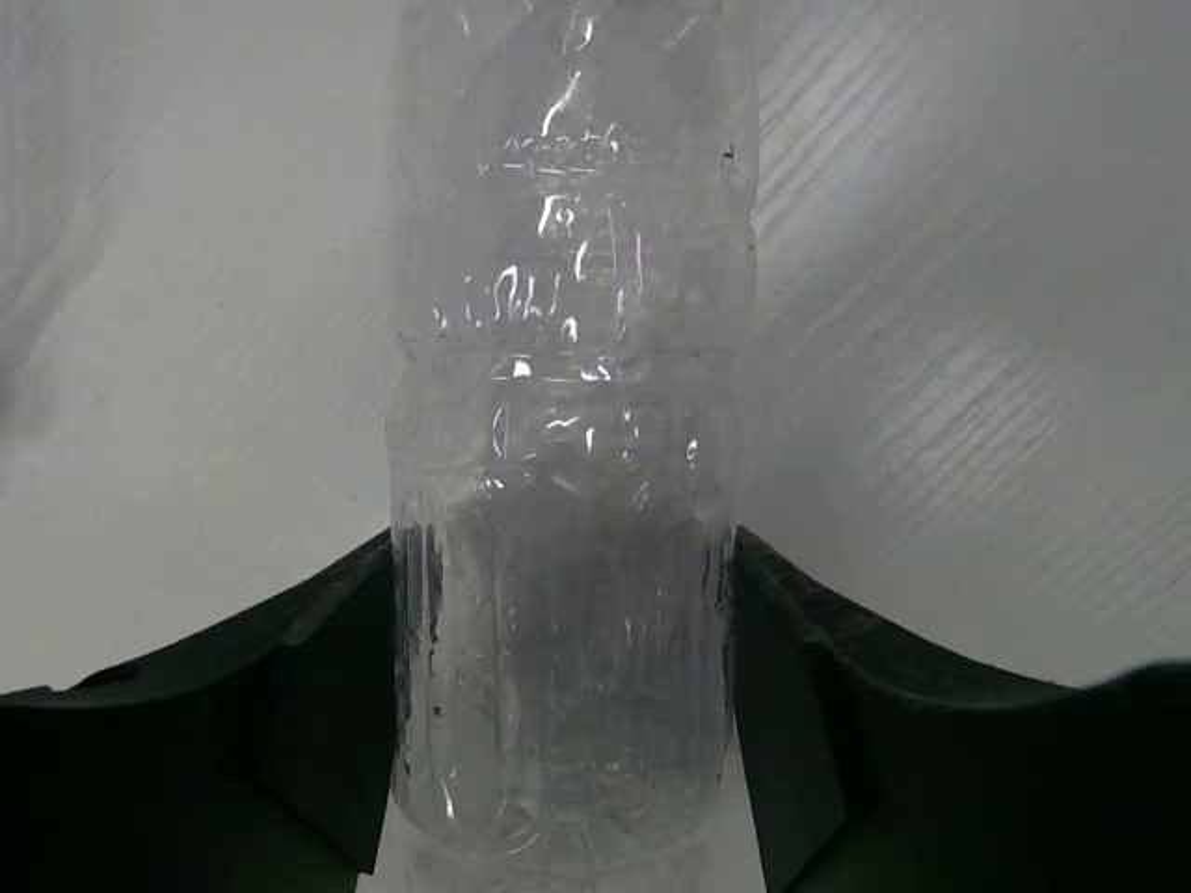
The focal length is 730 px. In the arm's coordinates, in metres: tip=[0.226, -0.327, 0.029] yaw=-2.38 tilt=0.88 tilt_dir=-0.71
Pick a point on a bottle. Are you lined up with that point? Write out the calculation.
Bottle: at (577, 134)
Where the gripper would land if it went straight down: (572, 536)
Error right in the picture ≈ 0.003 m
Error up in the picture ≈ 0.077 m
Picture right, in the arm's axes = (cos(yaw), sin(yaw)) = (cos(-2.38), sin(-2.38)) = (-0.724, -0.690)
Picture up, in the arm's axes = (-sin(yaw), cos(yaw)) = (0.690, -0.724)
Move = error right × picture right + error up × picture up = 0.003 × (-0.724, -0.690) + 0.077 × (0.690, -0.724) = (0.051, -0.058) m
Goal = tip + move = (0.226, -0.327) + (0.051, -0.058) = (0.277, -0.385) m
Distance to move = √(0.051² + (-0.058)²) = 0.077 m
Lined up (within 0.02 m)? 0.077 ≥ 0.02, so no
